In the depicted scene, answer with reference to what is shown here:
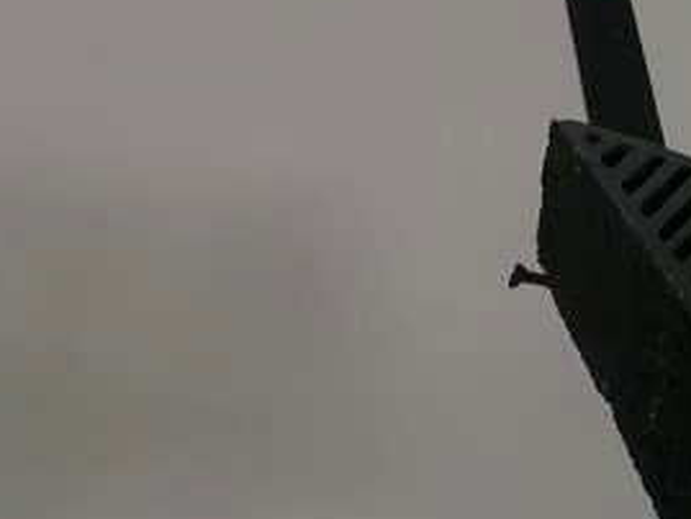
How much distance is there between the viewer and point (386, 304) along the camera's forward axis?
0.999ft

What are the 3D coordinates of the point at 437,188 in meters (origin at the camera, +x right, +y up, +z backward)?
(0.029, 0.023, -0.328)

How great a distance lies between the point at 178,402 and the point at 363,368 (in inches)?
2.09

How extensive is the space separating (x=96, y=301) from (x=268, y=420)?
64 millimetres

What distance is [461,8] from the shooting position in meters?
0.372

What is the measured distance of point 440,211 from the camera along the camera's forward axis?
0.323 m

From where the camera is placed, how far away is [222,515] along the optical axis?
269mm

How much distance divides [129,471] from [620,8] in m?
0.241

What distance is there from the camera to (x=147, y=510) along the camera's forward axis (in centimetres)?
26.9

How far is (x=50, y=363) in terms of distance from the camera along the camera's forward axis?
28.8 cm

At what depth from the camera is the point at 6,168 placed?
32.4 centimetres

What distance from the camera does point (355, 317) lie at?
11.88 inches

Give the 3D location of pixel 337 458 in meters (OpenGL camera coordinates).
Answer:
(-0.003, -0.053, -0.279)

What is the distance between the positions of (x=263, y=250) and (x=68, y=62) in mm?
106

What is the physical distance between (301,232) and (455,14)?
4.41 inches

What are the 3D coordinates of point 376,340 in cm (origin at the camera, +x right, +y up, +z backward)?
(0.8, -2.3, -29.8)

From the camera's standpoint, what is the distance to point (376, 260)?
312mm

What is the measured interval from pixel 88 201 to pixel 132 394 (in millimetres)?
69
